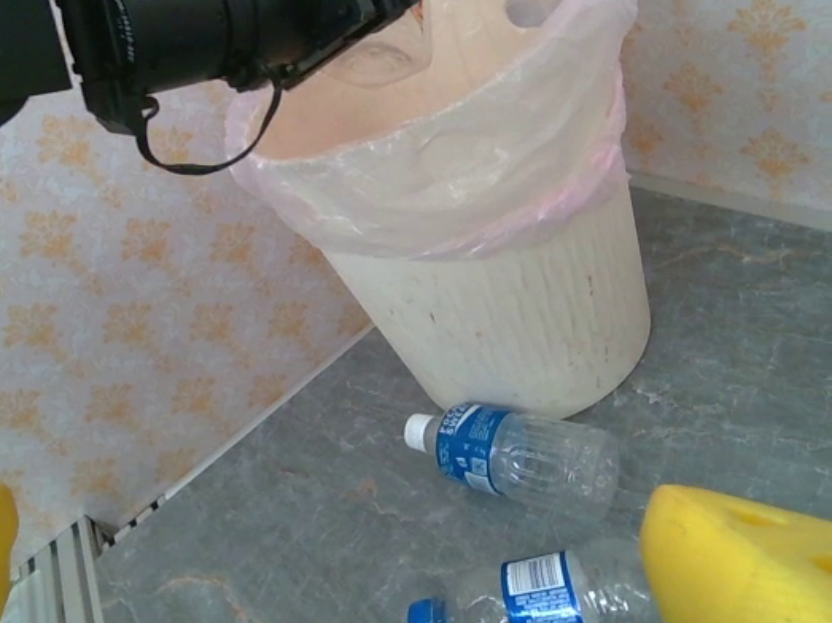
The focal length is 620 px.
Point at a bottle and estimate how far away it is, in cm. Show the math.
Position in the image: (548, 464)
Endpoints: (404, 432), (618, 480)
Span in the image = sqrt((618 - 404)^2 + (480 - 432)^2) = 219 px
Physical span ≈ 16.3 cm
Distance = focal length * physical span / span in the image = 620 * 16.3 / 219 = 46.1 cm
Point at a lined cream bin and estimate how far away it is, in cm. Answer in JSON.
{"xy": [462, 194], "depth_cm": 35.6}
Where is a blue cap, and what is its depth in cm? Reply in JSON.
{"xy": [427, 615], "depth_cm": 40.1}
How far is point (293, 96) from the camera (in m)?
0.526
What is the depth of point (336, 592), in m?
0.490
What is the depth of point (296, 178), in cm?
38.5
